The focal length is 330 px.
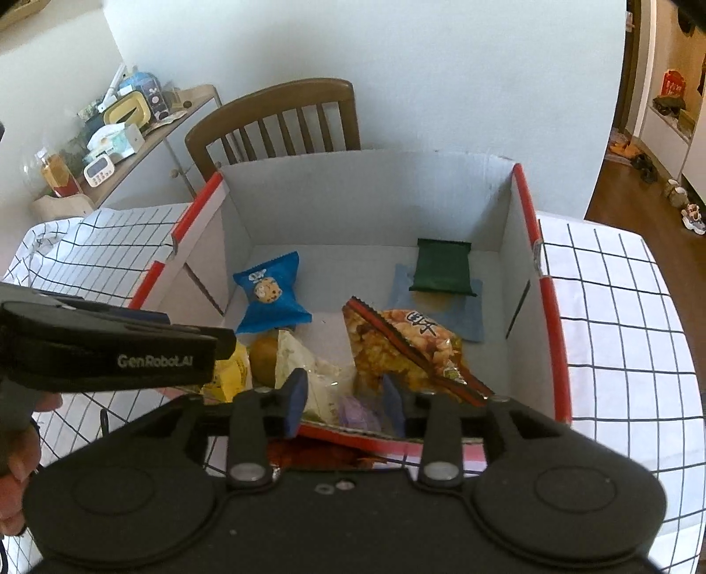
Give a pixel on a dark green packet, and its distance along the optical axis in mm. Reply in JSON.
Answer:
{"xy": [444, 272], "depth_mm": 279}

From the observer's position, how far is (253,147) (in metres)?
0.831

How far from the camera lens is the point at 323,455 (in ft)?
0.630

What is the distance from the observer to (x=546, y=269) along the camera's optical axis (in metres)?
0.290

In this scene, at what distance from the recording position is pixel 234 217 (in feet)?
1.077

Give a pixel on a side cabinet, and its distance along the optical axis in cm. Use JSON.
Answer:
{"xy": [151, 175], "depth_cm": 70.6}

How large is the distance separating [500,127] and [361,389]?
98.0 cm

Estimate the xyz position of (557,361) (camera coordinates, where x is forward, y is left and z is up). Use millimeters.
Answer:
(137, -104, -30)

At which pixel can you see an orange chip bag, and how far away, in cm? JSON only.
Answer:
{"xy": [411, 345], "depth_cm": 18.6}

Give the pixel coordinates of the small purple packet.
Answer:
(358,409)

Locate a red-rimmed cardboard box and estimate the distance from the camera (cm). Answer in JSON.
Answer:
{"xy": [366, 194], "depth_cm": 29.3}

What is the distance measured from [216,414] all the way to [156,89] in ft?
3.836

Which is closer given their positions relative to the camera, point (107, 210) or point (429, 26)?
point (107, 210)

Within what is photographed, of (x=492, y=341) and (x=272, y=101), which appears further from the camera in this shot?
(x=272, y=101)

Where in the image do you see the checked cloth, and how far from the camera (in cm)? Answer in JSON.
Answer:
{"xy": [618, 318], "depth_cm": 24.1}

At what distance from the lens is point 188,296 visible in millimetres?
268

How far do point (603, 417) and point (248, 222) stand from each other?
1.304ft

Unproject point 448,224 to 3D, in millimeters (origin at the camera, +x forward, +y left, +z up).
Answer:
(299, -98, 73)

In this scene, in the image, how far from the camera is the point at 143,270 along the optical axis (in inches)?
15.88

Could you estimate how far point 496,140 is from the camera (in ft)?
2.876

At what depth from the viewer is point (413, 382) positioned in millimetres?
184

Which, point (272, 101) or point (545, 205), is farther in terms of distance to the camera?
point (545, 205)

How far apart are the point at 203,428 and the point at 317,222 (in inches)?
10.93
